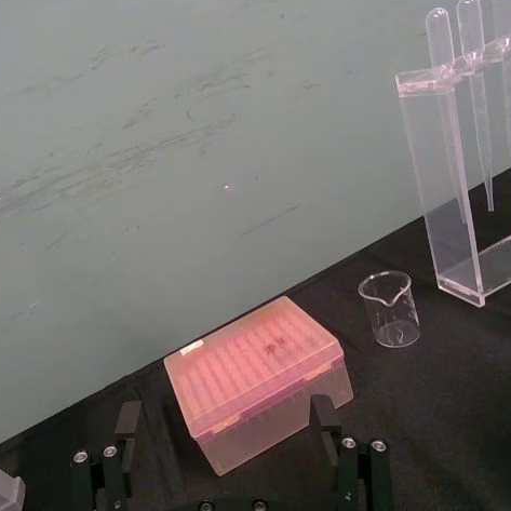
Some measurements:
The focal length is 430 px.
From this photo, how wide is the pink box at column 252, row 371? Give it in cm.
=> 11.6 cm.
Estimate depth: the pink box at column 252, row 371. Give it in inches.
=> 12.0 in.
